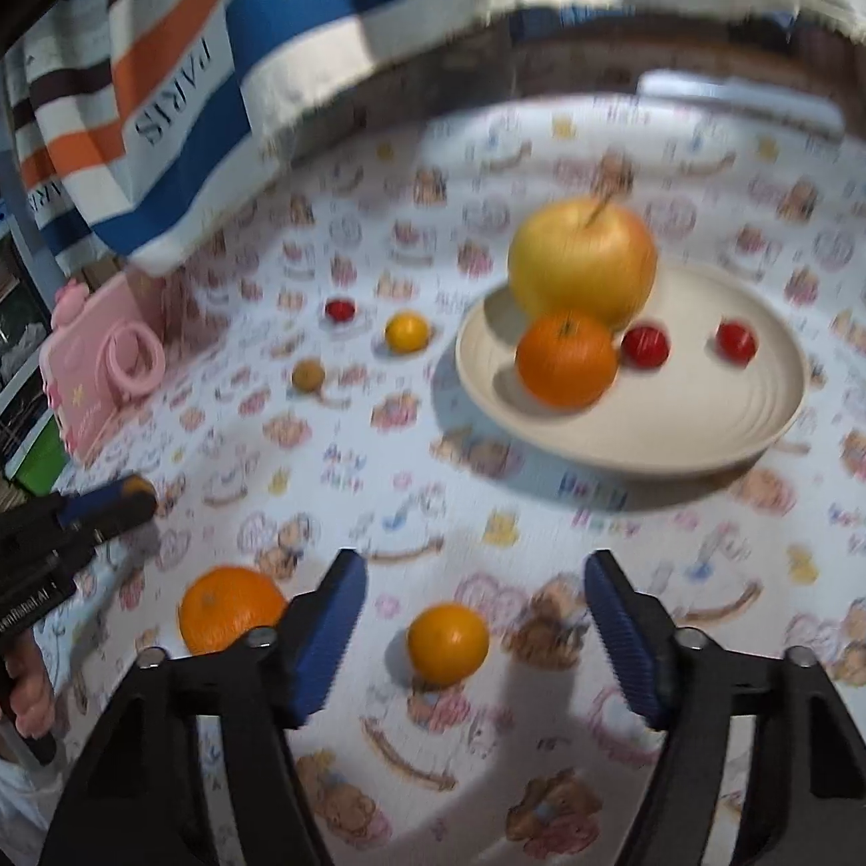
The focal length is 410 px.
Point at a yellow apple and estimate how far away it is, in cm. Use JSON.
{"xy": [583, 254], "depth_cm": 18.3}
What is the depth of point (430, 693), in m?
0.128
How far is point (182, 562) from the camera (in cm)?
19.1
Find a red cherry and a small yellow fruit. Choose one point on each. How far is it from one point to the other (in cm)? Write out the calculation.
Red cherry: at (646, 347), depth ≈ 19.4 cm
Small yellow fruit: at (406, 332), depth ≈ 25.5 cm
Gap across the image ≈ 13.6 cm
Depth gap = 25.5 - 19.4 = 6.1 cm
Total distance = sqrt(gap across the image^2 + depth gap^2) = sqrt(13.6^2 + 6.1^2) = 14.9 cm
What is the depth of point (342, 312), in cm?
31.8
